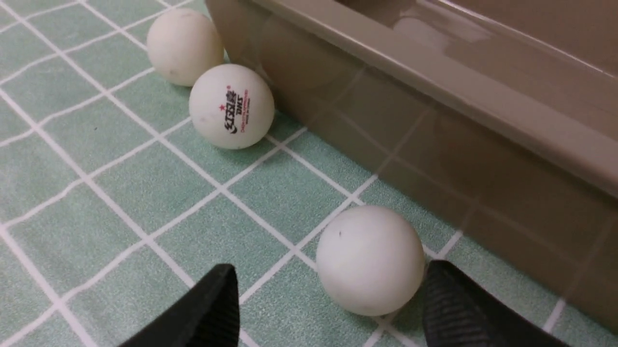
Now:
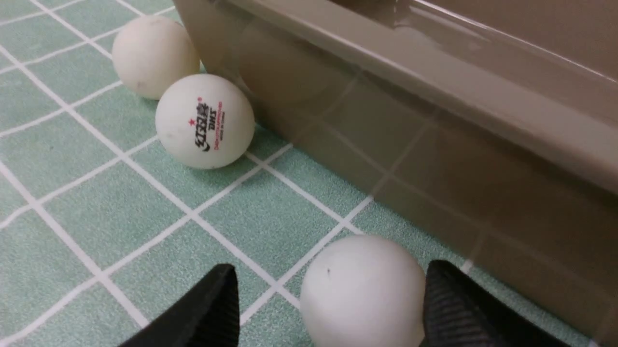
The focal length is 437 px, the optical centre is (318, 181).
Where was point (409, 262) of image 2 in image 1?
[407, 229]
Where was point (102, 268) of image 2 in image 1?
[148, 233]
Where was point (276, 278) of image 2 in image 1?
[294, 243]
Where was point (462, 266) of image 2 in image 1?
[453, 235]
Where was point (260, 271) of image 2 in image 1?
[281, 237]
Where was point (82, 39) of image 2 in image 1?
[114, 28]
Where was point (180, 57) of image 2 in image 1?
[208, 47]
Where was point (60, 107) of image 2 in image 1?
[99, 92]
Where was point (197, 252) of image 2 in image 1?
[227, 220]
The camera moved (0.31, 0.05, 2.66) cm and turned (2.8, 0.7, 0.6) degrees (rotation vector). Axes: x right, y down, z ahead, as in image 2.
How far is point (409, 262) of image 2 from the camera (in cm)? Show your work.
Match in image 1: (407, 229)
Lens distortion: small
Corrected for the turn = (407, 229) rotated by (-2.8, -0.7, -0.6) degrees = (403, 250)
Parallax in y = 250 − 262 = -12 px
Pixels from centre = 250 − 181 = 69 px
Depth = (focal length × move down − pixels from centre × move ahead) ÷ parallax = (437 × 0.05 − 69 × 2.66) ÷ (-12) = (21.85 − 183.54) ÷ (-12) = -161.69 ÷ (-12) = 13.5 cm
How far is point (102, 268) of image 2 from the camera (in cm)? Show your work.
Match in image 1: (148, 233)
Lens distortion: small
Corrected for the turn = (148, 233) rotated by (-2.8, -0.7, -0.6) degrees = (141, 257)
Parallax in x = 141 − 102 = 39 px
Pixels from centre = 141 − 318 = -177 px
Depth = (focal length × move right − pixels from centre × move ahead) ÷ parallax = (437 × 0.31 − (-177) × 2.66) ÷ 39 = (135.47 − (-470.82)) ÷ 39 = 606.29 ÷ 39 = 15.5 cm
